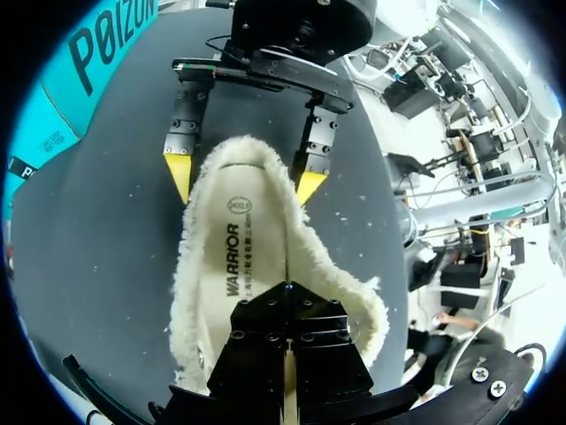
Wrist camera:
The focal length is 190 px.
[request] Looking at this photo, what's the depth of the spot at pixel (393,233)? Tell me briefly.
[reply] About 22.8cm from the camera.
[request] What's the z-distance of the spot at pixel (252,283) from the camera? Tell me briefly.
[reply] I'd estimate 11.7cm.
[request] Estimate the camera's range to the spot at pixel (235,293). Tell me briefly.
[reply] Roughly 11.3cm from the viewpoint.
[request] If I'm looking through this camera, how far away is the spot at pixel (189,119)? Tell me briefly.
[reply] The depth is 9.5cm.
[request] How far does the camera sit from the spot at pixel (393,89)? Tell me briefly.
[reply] Somewhere near 143.5cm.
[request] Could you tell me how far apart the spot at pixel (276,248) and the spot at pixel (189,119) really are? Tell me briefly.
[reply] I get 10.3cm.
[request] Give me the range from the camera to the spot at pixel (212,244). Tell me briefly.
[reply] The camera is 11.5cm from the spot at pixel (212,244).
